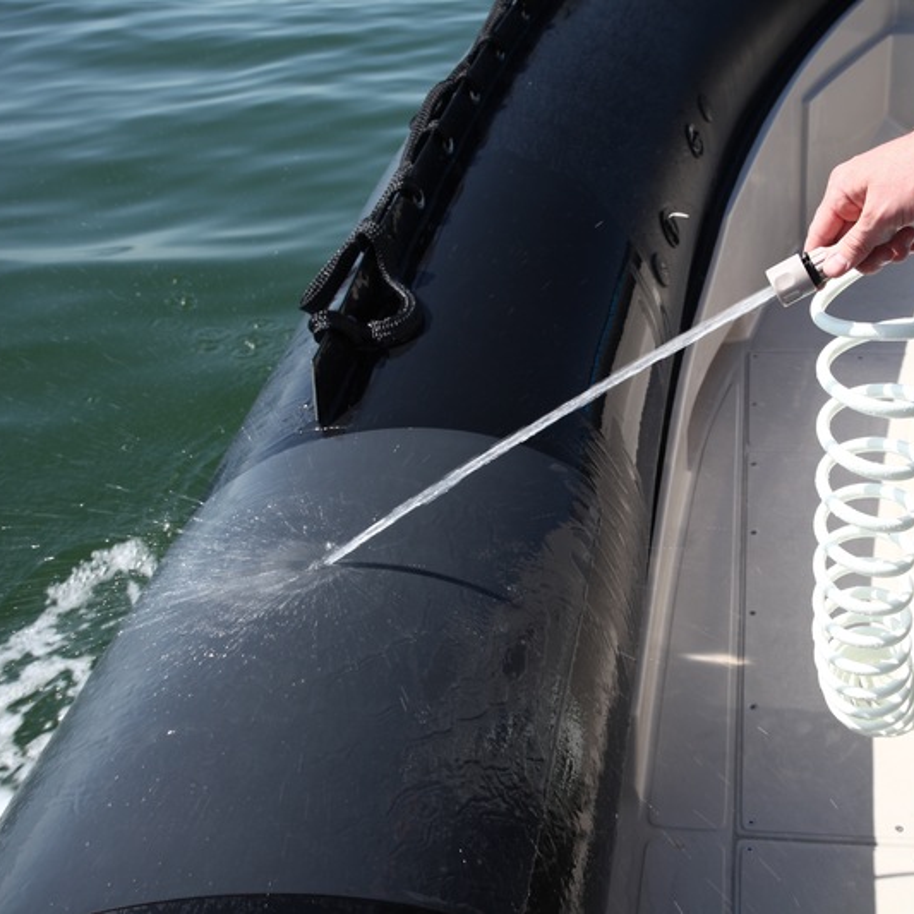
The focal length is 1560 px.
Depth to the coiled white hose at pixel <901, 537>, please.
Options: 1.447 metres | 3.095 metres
1.447 metres
